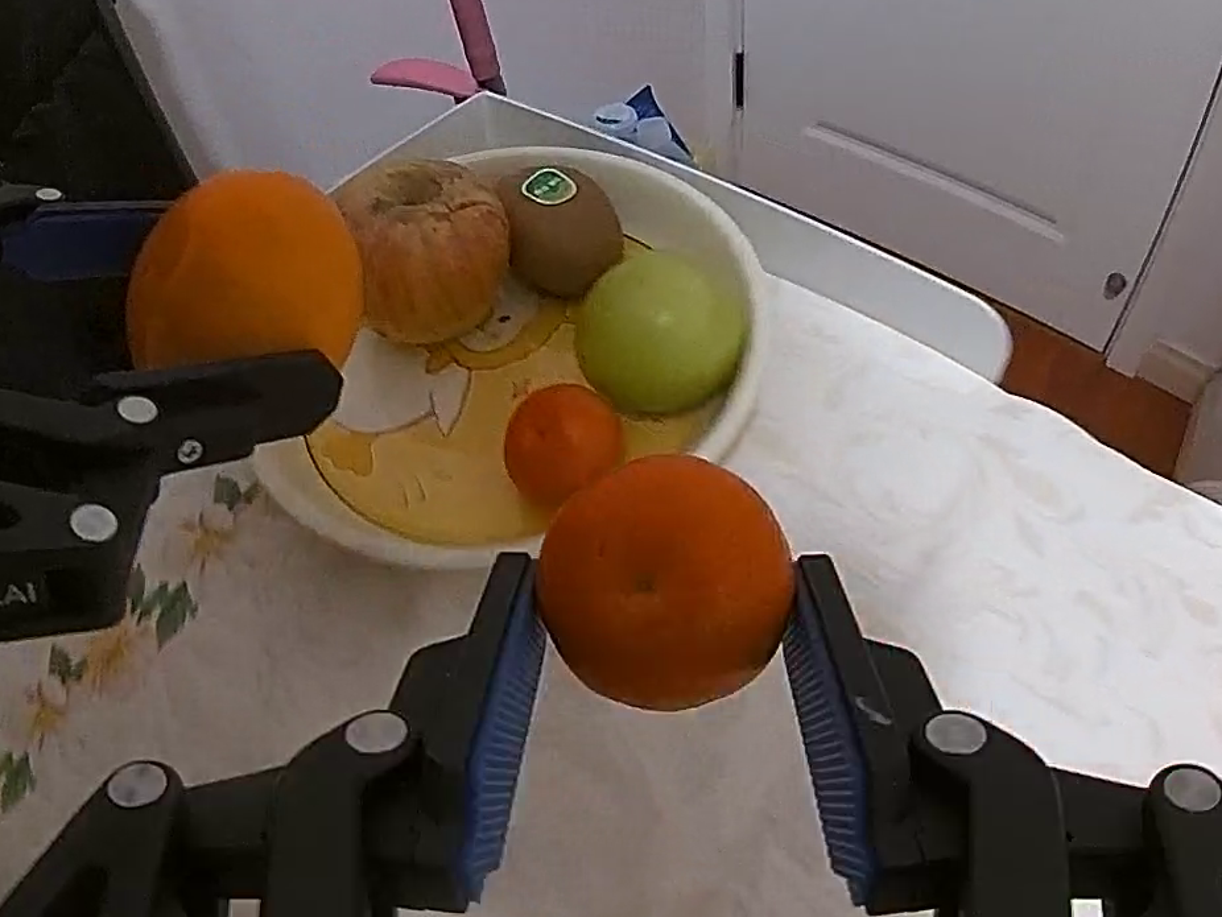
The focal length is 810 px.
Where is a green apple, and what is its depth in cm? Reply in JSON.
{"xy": [657, 329], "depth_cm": 25.7}
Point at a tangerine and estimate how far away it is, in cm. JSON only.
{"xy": [665, 568], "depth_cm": 10.5}
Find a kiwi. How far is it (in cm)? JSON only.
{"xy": [562, 222], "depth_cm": 30.6}
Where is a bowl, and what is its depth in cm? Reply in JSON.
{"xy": [408, 449], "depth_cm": 28.3}
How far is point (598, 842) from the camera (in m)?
0.200
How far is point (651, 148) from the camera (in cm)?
92.7
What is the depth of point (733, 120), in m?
1.436
